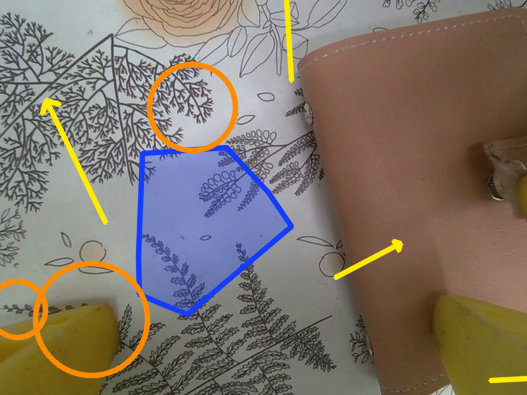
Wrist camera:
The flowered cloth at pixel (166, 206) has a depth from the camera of 98mm.
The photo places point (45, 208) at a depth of 94mm.
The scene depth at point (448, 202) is 92mm.
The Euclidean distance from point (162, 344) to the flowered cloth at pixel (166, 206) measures 41mm.
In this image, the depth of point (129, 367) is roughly 94mm.
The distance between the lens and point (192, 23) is 103mm.
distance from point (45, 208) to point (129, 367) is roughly 53mm
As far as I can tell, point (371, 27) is 110mm from the camera.
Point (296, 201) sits 103mm from the camera.
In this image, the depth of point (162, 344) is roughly 96mm.
